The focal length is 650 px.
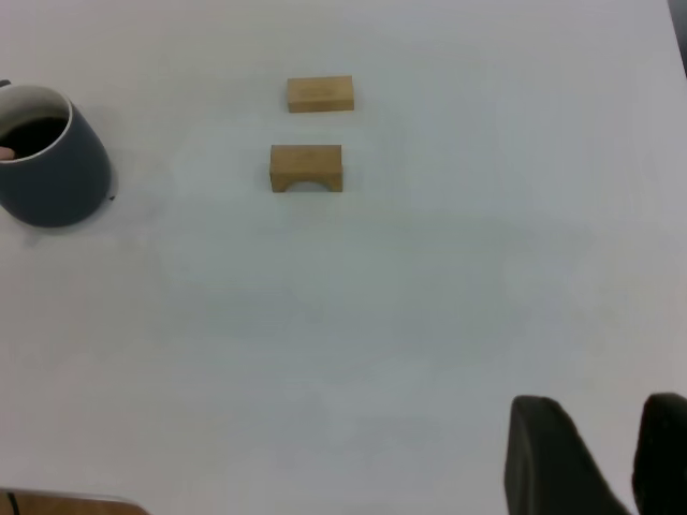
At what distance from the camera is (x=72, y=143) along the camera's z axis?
48.4 cm

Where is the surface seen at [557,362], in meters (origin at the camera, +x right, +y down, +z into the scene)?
(0.150, 0.068, 0.449)

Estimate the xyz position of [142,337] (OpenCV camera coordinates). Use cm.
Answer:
(-13.8, 5.2, 46.1)

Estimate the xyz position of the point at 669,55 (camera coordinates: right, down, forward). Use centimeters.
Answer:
(29.6, -18.7, 59.0)

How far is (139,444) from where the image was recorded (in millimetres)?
426

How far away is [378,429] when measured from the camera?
427 millimetres

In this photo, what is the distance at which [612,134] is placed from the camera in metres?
0.55

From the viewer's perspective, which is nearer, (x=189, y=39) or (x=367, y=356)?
(x=367, y=356)

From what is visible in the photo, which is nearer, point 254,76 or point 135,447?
point 135,447

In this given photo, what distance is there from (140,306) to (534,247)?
0.29 m

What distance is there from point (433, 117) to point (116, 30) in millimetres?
303

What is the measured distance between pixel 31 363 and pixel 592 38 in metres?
0.54

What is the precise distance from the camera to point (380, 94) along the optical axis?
0.57 meters

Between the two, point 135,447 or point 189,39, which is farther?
point 189,39

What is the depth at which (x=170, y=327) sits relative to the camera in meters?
0.46

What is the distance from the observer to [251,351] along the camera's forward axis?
45.5 cm

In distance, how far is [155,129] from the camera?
551 millimetres

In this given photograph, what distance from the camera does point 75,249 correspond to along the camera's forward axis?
1.631 feet

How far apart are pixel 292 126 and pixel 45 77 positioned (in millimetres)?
226

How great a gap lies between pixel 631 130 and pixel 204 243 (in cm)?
36.2

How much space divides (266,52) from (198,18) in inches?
3.10
